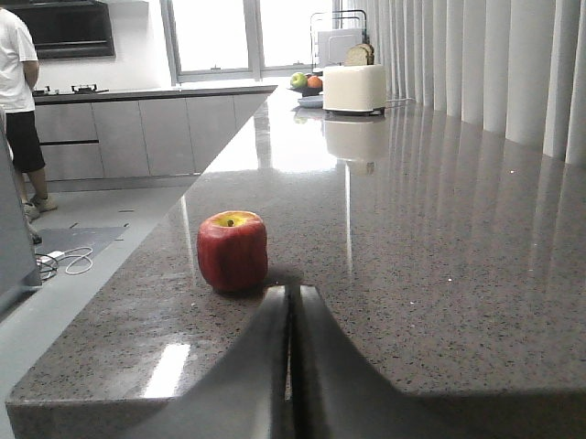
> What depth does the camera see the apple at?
40.4 centimetres.
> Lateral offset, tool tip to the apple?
5.0 centimetres left.
